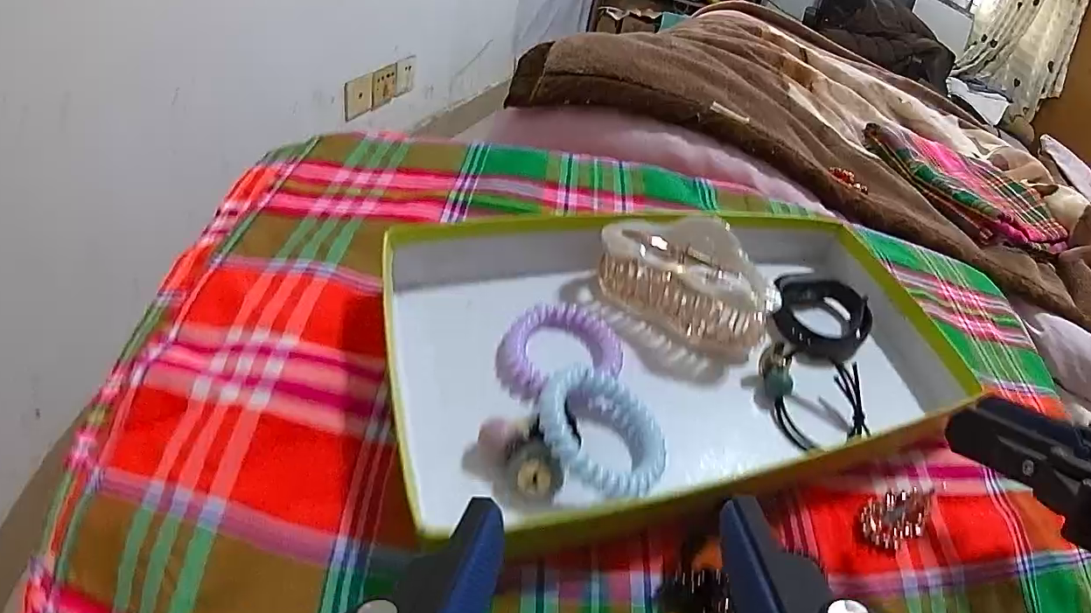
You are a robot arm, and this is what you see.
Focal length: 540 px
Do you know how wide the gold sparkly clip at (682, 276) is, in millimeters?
Approx. 60 mm.
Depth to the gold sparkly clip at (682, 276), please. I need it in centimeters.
Approx. 23.6 cm.
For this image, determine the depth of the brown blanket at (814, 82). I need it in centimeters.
Approx. 77.8 cm.
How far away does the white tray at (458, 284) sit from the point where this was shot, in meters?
Approx. 0.255 m.
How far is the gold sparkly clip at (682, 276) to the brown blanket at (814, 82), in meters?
Approx. 0.774 m.
